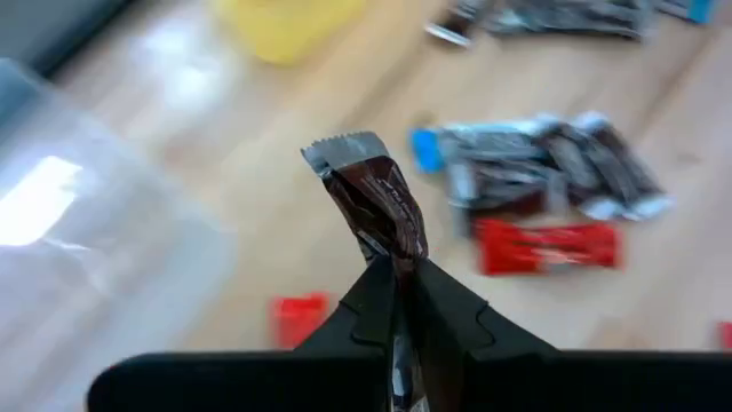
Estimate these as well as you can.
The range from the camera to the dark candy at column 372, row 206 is 102mm.
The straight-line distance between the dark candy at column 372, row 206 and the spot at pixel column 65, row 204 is 300mm.
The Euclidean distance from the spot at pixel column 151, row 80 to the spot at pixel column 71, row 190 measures 109mm.
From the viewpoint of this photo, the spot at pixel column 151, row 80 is 310mm away.
